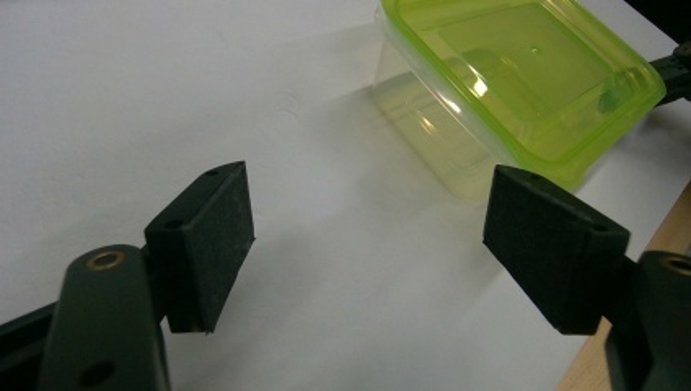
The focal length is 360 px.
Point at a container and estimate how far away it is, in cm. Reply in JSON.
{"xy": [463, 95], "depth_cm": 13.4}
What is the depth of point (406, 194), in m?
0.165
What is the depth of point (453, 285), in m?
0.148
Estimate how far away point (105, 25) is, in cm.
15.7
